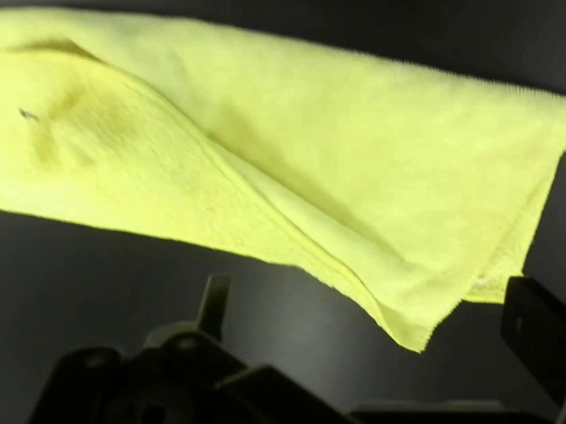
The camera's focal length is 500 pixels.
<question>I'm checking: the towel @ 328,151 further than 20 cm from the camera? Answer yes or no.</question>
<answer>Yes.</answer>
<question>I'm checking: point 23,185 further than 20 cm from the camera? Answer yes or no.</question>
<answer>Yes.</answer>
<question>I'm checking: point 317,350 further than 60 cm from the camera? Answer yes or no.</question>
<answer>No.</answer>
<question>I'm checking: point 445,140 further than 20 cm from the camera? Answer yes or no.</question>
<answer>Yes.</answer>
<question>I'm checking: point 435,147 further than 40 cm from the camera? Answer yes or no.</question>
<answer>No.</answer>
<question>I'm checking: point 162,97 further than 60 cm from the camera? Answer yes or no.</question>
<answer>No.</answer>
